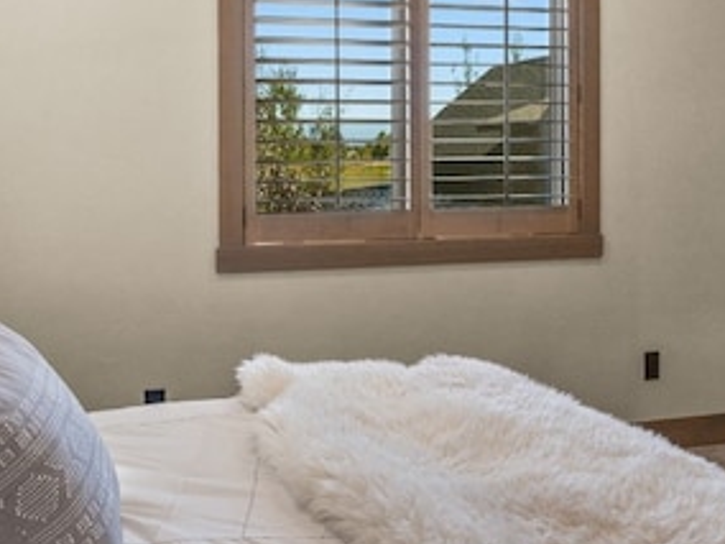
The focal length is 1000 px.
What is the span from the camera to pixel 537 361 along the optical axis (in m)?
4.02

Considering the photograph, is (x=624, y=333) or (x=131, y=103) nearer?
(x=131, y=103)

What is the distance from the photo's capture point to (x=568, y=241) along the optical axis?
3976 mm

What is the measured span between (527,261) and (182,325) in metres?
1.37

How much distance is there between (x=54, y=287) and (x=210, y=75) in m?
0.92

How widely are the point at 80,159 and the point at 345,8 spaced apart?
1108 mm

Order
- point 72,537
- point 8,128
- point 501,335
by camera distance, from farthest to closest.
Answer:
point 501,335 > point 8,128 > point 72,537

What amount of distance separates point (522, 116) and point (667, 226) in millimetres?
785

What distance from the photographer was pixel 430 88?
374cm

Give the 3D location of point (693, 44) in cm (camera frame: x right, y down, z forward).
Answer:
(133, -92, 412)

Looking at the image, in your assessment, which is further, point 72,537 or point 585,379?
point 585,379

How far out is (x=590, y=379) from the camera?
13.4 feet

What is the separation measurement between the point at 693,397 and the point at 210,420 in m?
2.74

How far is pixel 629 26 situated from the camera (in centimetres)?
402

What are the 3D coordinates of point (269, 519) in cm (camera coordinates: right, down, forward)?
(-15, 39, 159)

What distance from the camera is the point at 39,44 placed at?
326 cm

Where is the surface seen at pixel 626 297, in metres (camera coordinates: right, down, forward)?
(1.06, 0.10, 4.12)

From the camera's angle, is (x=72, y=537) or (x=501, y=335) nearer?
(x=72, y=537)

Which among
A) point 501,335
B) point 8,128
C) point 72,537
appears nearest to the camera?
point 72,537

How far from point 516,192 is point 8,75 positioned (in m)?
1.95

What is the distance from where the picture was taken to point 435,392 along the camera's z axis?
2045 millimetres

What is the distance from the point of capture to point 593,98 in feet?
13.0

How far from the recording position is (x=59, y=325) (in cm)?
336
